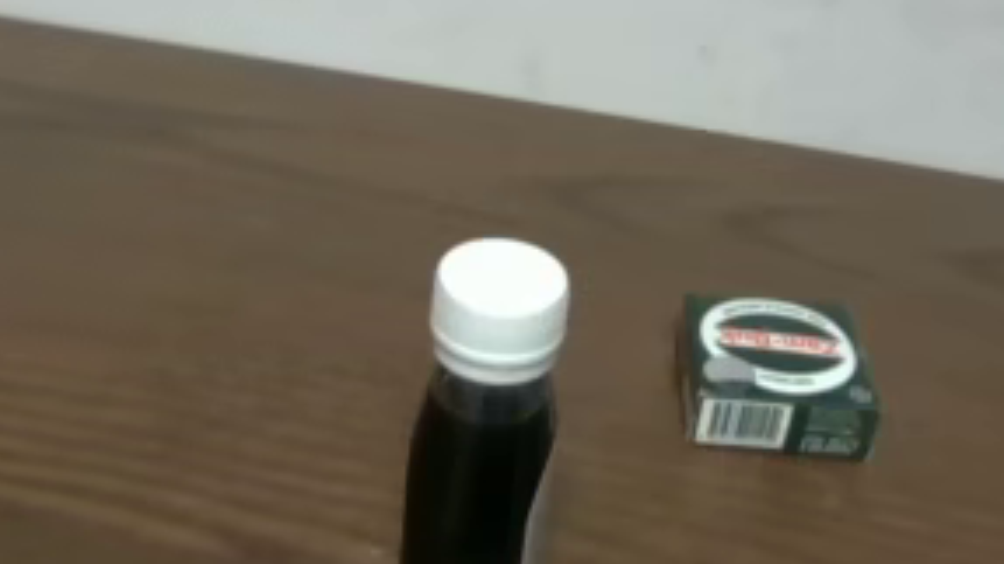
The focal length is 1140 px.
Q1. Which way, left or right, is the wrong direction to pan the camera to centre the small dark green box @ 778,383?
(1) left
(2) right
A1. (1)

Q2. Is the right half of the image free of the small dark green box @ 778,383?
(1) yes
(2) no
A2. (2)

